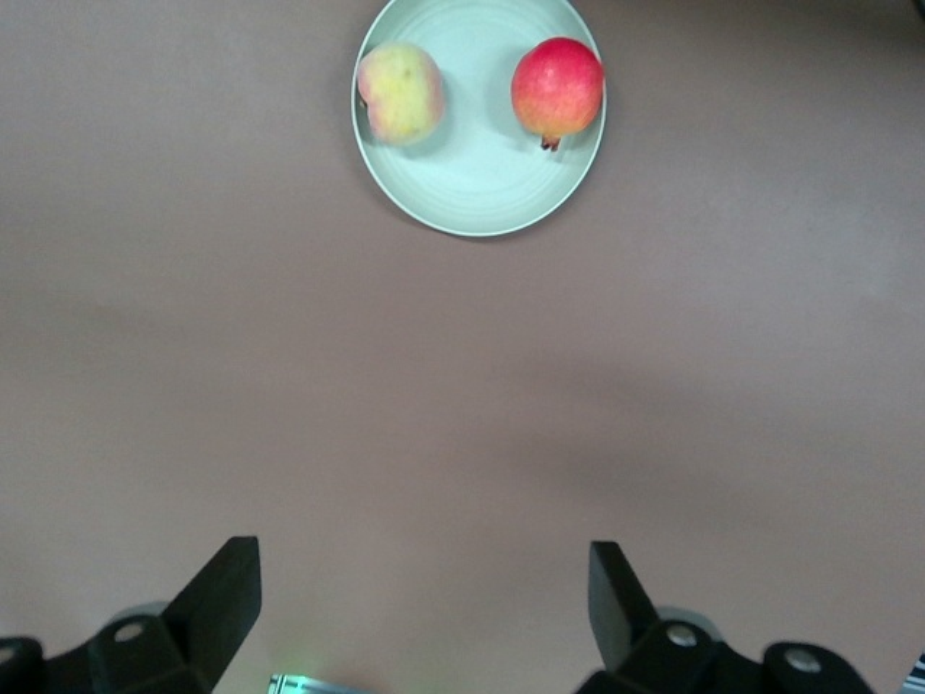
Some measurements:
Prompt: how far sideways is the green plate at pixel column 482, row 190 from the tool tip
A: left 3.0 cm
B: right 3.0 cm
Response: B

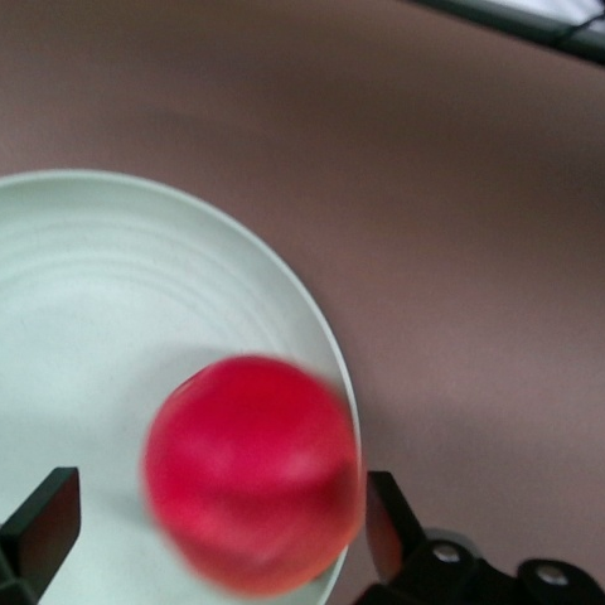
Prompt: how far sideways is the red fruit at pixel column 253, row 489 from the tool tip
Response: Right 0.9 cm.

